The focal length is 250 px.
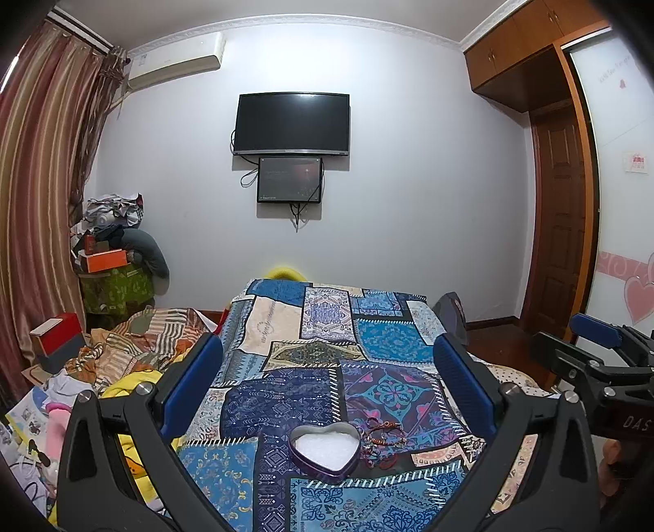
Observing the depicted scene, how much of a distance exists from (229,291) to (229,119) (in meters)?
1.203

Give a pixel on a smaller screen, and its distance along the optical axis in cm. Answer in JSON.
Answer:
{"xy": [289, 180], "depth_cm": 147.0}

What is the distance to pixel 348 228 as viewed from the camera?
5.364 ft

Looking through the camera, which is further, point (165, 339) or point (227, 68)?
point (227, 68)

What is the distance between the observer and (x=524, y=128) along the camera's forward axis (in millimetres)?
1571

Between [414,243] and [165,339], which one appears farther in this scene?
[414,243]

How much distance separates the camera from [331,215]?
1.609 m

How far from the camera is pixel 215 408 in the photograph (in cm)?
36.7

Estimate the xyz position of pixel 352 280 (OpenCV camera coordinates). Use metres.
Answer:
(0.171, 0.112, 1.712)

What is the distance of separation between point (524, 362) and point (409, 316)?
1.352 m

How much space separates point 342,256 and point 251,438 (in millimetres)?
1423

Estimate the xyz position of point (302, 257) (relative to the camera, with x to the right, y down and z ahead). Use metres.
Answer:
(-0.169, -0.042, 1.651)

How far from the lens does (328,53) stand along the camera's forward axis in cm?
136.4

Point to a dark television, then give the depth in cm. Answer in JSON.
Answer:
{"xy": [291, 124], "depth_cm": 140.6}

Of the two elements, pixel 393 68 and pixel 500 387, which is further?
pixel 393 68

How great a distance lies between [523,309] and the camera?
1.775 meters

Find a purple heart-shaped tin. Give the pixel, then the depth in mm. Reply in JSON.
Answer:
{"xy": [326, 449], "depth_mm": 273}

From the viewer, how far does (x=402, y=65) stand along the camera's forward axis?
1.414m

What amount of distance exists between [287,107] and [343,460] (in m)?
1.715

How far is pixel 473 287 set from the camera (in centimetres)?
180.7

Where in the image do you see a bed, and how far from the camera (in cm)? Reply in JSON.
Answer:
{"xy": [327, 368], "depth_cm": 47.9}
